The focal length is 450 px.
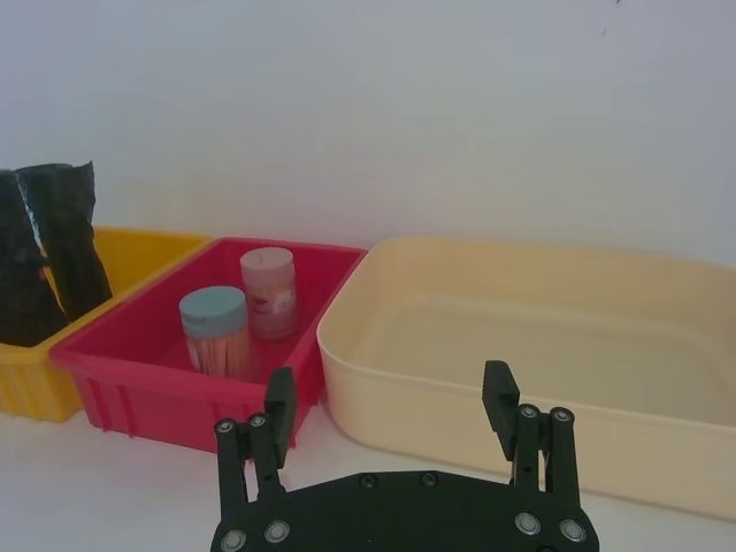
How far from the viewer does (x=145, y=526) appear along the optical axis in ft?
0.90

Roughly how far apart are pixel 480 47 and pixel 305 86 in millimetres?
187

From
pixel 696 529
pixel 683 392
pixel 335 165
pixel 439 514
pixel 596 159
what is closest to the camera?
pixel 439 514

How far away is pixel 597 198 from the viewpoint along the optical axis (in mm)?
445

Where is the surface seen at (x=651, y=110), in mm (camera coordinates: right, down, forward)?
(251, -147, 399)

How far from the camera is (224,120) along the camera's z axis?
1.763ft

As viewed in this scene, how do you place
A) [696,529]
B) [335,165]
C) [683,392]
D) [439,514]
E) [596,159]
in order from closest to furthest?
1. [439,514]
2. [696,529]
3. [683,392]
4. [596,159]
5. [335,165]

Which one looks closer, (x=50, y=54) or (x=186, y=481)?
(x=186, y=481)

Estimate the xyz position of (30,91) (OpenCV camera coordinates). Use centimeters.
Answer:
(-44.6, -24.3, 58.8)

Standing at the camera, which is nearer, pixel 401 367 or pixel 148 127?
pixel 401 367

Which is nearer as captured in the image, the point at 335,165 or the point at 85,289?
the point at 85,289

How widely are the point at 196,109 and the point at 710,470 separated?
22.98 inches

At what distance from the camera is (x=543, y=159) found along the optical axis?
0.45m

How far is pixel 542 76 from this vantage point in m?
0.41

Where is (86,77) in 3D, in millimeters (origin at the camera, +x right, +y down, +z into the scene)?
(-350, -245, 553)

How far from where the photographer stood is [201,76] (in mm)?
521

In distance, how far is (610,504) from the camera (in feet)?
0.90

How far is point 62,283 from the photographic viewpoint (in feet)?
1.35

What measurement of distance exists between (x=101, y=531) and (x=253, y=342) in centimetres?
19.5

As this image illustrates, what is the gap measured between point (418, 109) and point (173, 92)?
0.30 meters

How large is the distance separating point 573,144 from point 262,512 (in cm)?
43.4

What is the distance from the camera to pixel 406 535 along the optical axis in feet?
0.32

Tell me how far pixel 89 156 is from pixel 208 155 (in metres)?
0.18
